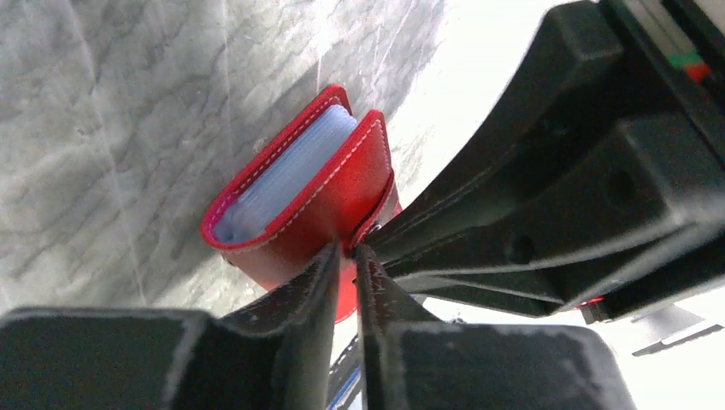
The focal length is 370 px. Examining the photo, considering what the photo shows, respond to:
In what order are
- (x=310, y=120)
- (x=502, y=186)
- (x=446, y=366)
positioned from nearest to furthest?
(x=446, y=366) → (x=502, y=186) → (x=310, y=120)

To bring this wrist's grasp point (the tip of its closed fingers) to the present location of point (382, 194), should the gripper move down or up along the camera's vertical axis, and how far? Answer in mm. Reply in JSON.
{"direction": "up", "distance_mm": 23}

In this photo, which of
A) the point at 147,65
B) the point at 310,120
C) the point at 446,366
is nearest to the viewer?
the point at 446,366

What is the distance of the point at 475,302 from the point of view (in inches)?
5.96

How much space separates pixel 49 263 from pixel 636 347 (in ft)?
2.668

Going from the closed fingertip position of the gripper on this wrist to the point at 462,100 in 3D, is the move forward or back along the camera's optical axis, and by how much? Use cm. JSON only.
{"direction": "forward", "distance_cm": 11.1}

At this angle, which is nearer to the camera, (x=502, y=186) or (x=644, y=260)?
(x=644, y=260)

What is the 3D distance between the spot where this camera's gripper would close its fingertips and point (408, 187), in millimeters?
116

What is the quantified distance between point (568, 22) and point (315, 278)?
0.293 feet

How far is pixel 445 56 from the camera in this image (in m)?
0.209

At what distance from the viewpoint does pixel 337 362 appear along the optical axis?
0.303 m

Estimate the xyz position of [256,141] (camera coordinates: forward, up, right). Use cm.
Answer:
(12.6, 2.3, -3.6)

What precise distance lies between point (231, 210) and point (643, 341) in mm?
781

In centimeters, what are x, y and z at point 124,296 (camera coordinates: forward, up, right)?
(11.2, -2.7, -7.3)

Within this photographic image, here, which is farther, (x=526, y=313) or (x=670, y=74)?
(x=526, y=313)

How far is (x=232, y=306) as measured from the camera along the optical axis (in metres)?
0.157

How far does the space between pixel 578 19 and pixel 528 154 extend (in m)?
0.035

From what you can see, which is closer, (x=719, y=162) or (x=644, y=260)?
(x=719, y=162)

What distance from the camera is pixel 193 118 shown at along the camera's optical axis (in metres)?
0.104

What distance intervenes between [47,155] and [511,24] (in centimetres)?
29.1

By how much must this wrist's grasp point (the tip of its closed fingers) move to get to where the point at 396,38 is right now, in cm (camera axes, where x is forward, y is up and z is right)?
(1.4, 9.2, 2.2)

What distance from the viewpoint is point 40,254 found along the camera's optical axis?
8.8 centimetres

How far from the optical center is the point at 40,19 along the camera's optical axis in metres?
0.070

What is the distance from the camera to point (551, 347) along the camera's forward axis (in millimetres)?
32

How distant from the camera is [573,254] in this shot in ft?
0.285

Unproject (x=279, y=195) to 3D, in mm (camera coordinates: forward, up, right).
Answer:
(126, 4, -28)

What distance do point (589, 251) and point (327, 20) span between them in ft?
0.353
